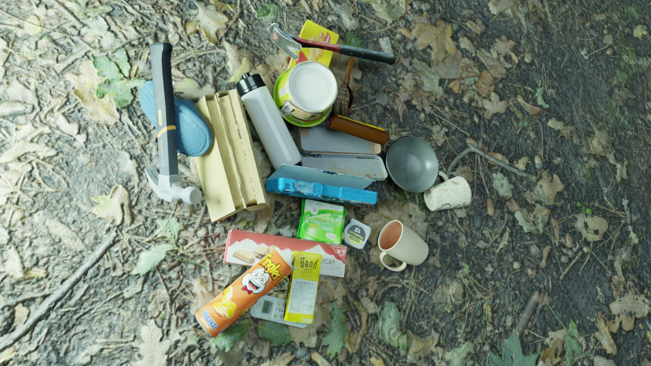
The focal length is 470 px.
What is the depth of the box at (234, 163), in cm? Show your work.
Edge pixels: (208, 94), (239, 211)
Actual size across the line of sight ≈ 25.8 cm
Size in pixels = √((239 − 208)² + (211 − 94)²) = 121 px
Depth = focal length × actual size / size in pixels = 470 × 25.8 / 121 = 100.2 cm
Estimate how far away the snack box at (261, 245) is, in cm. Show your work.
Edge pixels: (225, 245), (345, 261)
Actual size across the line of sight ≈ 27.0 cm
Size in pixels = √((345 − 225)² + (261 − 245)²) = 121 px
Depth = focal length × actual size / size in pixels = 470 × 27.0 / 121 = 104.9 cm
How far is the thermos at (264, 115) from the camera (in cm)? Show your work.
Edge pixels: (245, 73), (289, 164)
Actual size across the line of sight ≈ 23.4 cm
Size in pixels = √((289 − 245)² + (164 − 73)²) = 101 px
Depth = focal length × actual size / size in pixels = 470 × 23.4 / 101 = 108.9 cm
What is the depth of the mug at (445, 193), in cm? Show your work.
Edge pixels: (423, 193), (471, 193)
Actual size across the line of sight ≈ 12.5 cm
Size in pixels = 471 − 423 = 48 px
Depth = focal length × actual size / size in pixels = 470 × 12.5 / 48 = 122.4 cm
